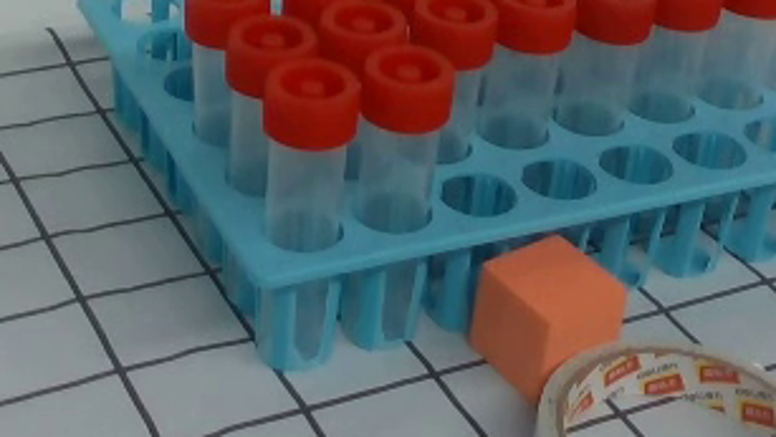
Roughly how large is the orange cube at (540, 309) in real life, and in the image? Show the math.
Real size: about 4.7 cm
Edges: (490, 360), (590, 260)
Size in the image = sqrt((590 - 490)^2 + (360 - 260)^2) = 141 px
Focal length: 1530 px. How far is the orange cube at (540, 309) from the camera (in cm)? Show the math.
Distance = focal length * real size / size in the image = 1530 * 4.7 / 141 = 51.0 cm
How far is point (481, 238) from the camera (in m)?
0.50
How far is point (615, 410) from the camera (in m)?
0.50
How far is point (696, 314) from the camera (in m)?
0.55
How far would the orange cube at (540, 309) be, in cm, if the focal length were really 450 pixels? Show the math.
Distance = focal length * real size / size in the image = 450 * 4.7 / 141 = 15.0 cm
